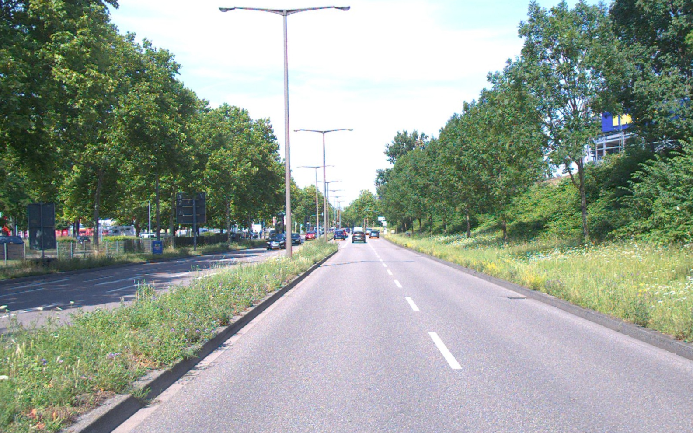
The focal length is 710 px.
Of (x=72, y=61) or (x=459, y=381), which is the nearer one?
(x=459, y=381)

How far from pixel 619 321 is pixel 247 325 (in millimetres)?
6007

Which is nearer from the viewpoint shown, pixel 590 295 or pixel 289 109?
pixel 590 295

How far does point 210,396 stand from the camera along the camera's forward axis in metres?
6.55

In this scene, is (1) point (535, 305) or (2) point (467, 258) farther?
(2) point (467, 258)

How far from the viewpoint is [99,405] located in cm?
555

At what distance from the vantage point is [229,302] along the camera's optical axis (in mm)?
12157

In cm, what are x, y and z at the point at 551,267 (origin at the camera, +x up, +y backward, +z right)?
(-131, -1876, 551)

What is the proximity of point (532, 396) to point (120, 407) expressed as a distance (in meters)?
3.61

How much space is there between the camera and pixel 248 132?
78.5 meters

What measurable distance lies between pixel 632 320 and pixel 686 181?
16.2 m

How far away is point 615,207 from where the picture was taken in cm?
3547

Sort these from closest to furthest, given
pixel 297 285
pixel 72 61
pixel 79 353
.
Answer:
1. pixel 79 353
2. pixel 297 285
3. pixel 72 61

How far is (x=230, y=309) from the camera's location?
413 inches

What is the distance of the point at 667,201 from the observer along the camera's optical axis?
23.2m

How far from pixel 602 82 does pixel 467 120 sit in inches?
568

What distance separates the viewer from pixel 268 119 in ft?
264

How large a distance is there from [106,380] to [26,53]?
844 inches

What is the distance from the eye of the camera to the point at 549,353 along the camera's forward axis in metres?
8.78

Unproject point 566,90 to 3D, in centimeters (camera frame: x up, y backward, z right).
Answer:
(417, -2432, 766)

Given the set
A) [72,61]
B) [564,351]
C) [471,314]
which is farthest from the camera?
[72,61]

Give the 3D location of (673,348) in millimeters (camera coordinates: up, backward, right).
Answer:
(-1658, -9108, 4314)

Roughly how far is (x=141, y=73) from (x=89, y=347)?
116ft
